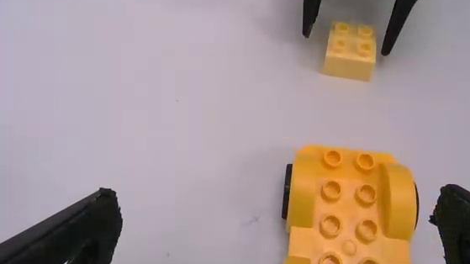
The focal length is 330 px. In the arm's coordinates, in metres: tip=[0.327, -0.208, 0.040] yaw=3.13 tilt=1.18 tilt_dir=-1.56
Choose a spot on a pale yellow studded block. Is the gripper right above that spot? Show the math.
Pale yellow studded block: pixel (350, 55)
Where the gripper would land: (284, 256)
Error right in the picture ≈ 0.045 m
Error up in the picture ≈ 0.119 m
Picture right, in the arm's axes = (cos(yaw), sin(yaw)) = (cos(3.13), sin(3.13)) = (-1.000, 0.012)
Picture up, in the arm's axes = (-sin(yaw), cos(yaw)) = (-0.012, -1.000)
Move = error right × picture right + error up × picture up = 0.045 × (-1.000, 0.012) + 0.119 × (-0.012, -1.000) = (-0.046, -0.118) m
Goal = tip + move = (0.327, -0.208) + (-0.046, -0.118) = (0.281, -0.326) m
Distance to move = √((-0.046)² + (-0.118)²) = 0.127 m
Lined up (within 0.02 m)? 0.127 ≥ 0.02, so no
